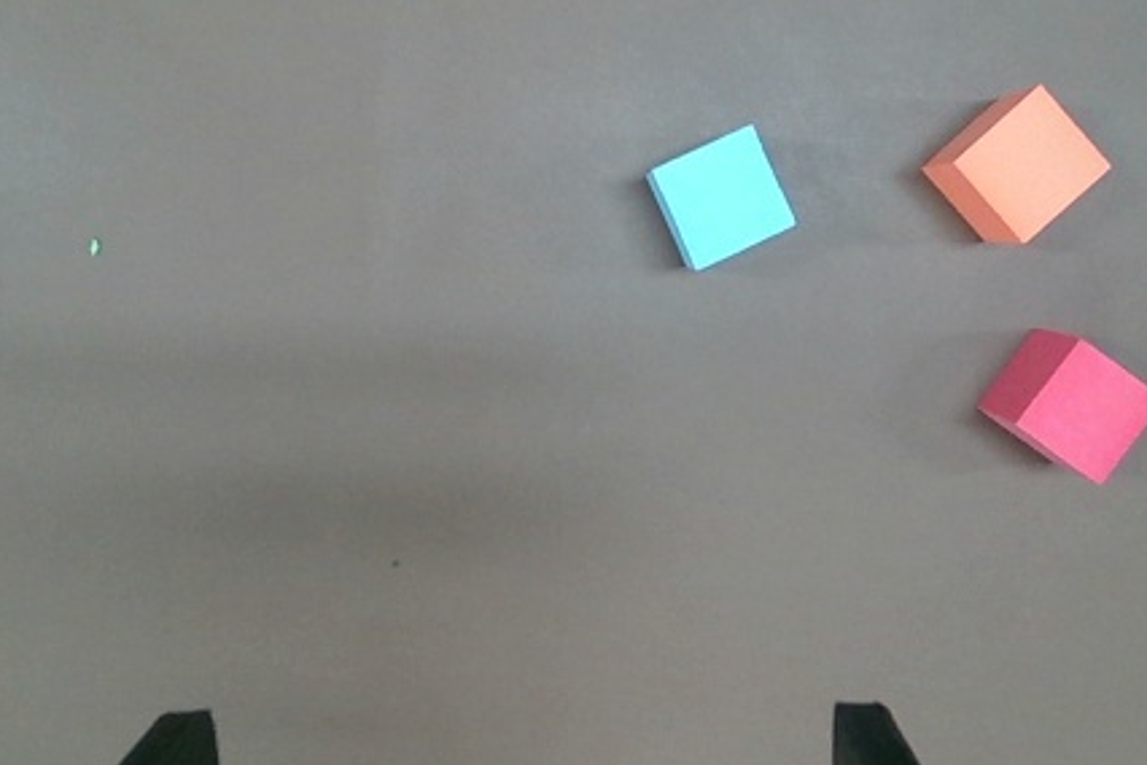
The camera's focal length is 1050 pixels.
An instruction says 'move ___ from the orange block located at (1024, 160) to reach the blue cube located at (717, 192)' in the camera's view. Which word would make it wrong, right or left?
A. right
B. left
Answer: A
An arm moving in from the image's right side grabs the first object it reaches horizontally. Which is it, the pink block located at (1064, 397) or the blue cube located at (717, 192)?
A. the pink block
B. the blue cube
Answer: A
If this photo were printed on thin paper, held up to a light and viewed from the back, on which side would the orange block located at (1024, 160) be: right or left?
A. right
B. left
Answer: B
